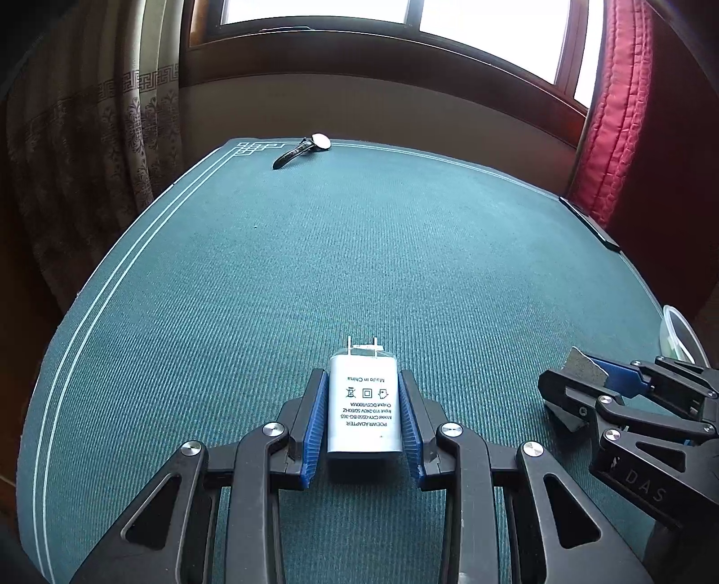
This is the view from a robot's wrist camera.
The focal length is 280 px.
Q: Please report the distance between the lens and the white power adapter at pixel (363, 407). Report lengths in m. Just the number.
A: 0.102
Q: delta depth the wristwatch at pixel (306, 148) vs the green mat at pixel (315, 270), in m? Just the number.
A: 0.136
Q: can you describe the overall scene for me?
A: A gripper with blue pads holds a white power adapter over a table with a green ribbed covering. A watch lies near the far edge, a dark flat device is on the right edge, and a second gripper on the right holds a small greyish piece. Behind the table are a wood-framed window and curtains.
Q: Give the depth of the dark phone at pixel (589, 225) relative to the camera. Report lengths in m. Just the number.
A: 0.372
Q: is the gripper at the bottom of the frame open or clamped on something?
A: It's closed on an object held between its two blue pads.
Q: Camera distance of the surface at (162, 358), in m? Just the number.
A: 0.121
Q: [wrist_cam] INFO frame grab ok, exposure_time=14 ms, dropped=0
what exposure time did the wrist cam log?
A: The logged exposure time is 14 ms.
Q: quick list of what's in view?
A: power adapter, watch, dark flat device, clear container, two grippers, curtains, window
